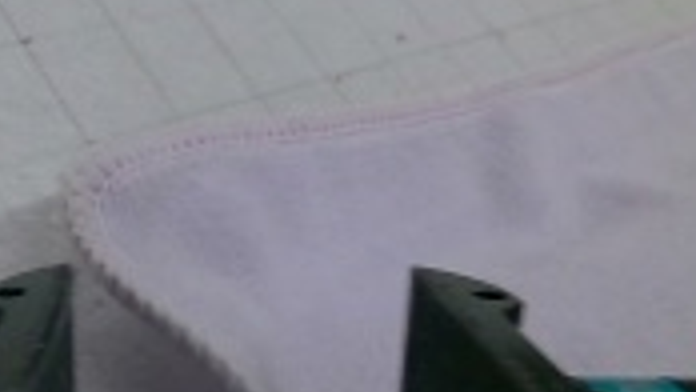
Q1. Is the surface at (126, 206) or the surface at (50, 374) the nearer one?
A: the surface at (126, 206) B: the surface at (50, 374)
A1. B

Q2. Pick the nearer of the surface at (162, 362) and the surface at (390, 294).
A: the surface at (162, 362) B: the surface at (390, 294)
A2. A

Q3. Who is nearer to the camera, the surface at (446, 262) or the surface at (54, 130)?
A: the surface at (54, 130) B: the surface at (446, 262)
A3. A

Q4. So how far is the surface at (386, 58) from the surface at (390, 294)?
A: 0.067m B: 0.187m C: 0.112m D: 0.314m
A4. A

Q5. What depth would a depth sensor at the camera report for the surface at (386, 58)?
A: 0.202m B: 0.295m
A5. A

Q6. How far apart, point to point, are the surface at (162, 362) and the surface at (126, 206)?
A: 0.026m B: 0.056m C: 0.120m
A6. A

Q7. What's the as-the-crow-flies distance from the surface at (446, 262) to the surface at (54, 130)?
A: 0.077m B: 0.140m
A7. A

